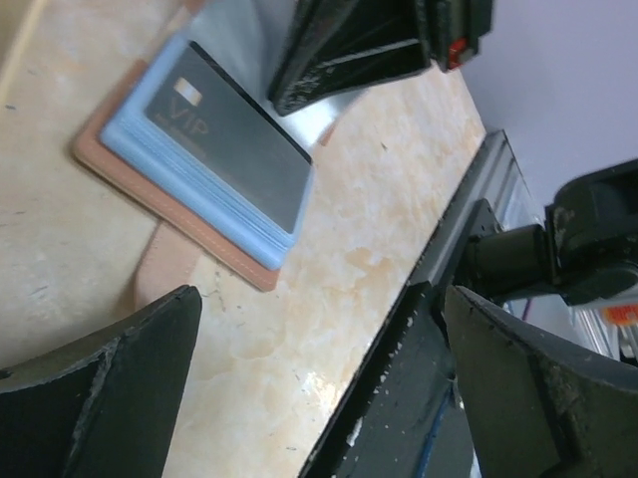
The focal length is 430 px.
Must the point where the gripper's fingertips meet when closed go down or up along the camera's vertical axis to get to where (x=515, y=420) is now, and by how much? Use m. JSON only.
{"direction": "down", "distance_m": 0.020}

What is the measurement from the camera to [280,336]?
0.684ft

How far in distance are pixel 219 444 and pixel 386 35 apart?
187mm

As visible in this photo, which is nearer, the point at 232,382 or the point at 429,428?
the point at 232,382

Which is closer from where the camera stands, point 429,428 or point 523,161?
point 429,428

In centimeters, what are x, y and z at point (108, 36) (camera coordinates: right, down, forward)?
(-8.7, -8.3, 17.5)

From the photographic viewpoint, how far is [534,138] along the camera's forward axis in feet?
2.002

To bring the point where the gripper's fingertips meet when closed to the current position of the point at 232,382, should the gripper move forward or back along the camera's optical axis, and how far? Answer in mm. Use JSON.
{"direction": "forward", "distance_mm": 32}

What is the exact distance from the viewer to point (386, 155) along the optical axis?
1.099 feet

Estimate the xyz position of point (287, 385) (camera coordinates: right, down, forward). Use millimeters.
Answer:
(-15, 70, 204)

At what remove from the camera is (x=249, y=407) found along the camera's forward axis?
0.607 feet

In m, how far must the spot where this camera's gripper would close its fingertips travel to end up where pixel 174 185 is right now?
0.073

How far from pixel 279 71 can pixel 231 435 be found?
16.5cm

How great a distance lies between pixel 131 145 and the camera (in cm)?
15.8

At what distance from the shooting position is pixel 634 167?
307mm

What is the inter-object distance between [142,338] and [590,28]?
627 millimetres

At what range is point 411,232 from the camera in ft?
1.103

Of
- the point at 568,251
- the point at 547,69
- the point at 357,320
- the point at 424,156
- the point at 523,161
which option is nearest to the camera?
the point at 357,320

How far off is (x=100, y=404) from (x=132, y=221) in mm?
97

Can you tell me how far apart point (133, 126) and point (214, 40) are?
0.248 feet

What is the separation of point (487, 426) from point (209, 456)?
10.9 cm

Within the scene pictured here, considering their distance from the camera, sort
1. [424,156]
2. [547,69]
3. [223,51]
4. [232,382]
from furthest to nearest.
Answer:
1. [547,69]
2. [424,156]
3. [223,51]
4. [232,382]

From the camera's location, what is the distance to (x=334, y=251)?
0.843 ft

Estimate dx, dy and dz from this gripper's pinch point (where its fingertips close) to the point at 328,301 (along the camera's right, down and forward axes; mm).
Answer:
(5, 15, 93)

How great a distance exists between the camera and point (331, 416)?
8.76 inches

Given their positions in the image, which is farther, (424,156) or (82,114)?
(424,156)

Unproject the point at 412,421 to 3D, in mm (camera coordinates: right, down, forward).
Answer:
(59, 115, 270)
